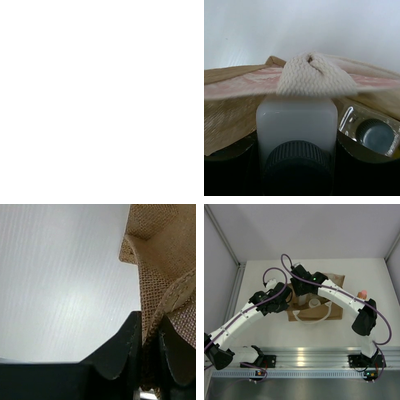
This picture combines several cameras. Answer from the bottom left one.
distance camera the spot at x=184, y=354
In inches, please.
approx. 3.6 inches
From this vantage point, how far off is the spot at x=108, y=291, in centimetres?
approx. 34.9 centimetres
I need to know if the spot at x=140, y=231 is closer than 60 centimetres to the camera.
yes
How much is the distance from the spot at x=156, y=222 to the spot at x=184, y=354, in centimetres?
approx. 23.5 centimetres
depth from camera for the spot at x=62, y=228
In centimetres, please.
approx. 32.5 centimetres
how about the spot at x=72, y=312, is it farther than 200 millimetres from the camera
yes
